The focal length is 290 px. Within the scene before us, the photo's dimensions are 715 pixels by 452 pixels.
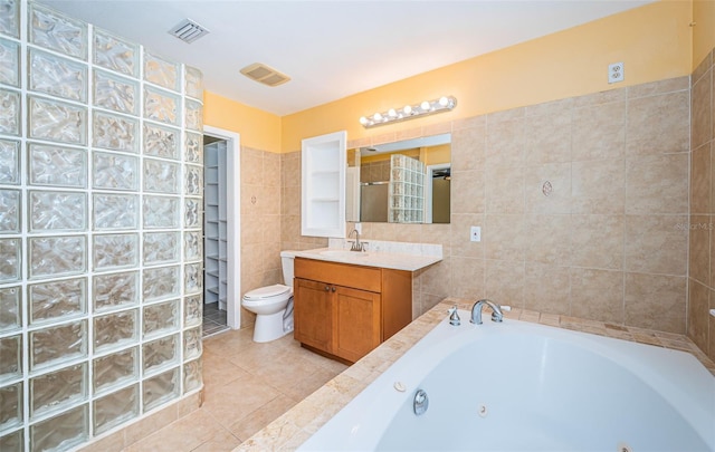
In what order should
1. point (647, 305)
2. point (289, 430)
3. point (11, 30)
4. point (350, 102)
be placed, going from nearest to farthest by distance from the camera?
point (289, 430)
point (11, 30)
point (647, 305)
point (350, 102)

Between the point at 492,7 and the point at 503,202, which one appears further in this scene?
the point at 503,202

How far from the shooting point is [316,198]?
9.79 feet

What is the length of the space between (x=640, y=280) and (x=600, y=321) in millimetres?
306

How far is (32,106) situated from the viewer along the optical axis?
116cm

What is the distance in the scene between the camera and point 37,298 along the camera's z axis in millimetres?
1184

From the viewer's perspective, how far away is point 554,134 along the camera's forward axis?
5.75 feet

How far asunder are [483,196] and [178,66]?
6.67ft

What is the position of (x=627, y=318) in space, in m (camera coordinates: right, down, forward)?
(1.50, 0.51, 1.58)

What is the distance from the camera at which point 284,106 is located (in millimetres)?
2990

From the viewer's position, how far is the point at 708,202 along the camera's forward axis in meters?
1.24

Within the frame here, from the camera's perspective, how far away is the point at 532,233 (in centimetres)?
182

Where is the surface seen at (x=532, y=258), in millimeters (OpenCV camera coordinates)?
(1118, 207, 1826)

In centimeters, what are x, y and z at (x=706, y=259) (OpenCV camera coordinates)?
(154, 15, 126)

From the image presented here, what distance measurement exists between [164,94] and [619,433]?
8.70 ft

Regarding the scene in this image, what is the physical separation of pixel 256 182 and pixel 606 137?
9.37 ft

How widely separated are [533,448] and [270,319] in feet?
7.01

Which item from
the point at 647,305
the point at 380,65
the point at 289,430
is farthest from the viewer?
the point at 380,65

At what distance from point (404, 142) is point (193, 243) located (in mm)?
1703

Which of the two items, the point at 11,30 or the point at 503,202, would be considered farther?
the point at 503,202

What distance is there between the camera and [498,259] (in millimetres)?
1937

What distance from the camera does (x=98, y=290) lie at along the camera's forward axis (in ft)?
4.38

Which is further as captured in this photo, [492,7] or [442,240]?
[442,240]
